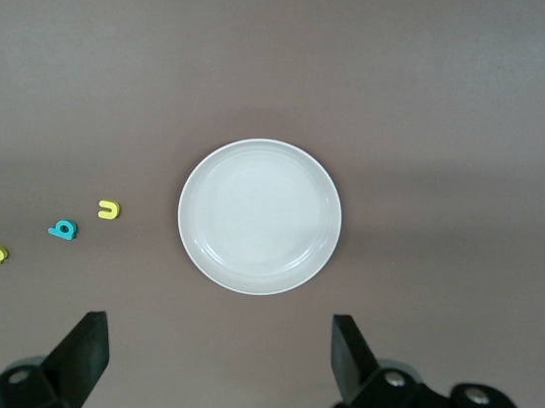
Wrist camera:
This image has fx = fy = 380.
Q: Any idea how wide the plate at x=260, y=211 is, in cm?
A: 19.7
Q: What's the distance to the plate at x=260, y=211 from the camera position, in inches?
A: 19.0
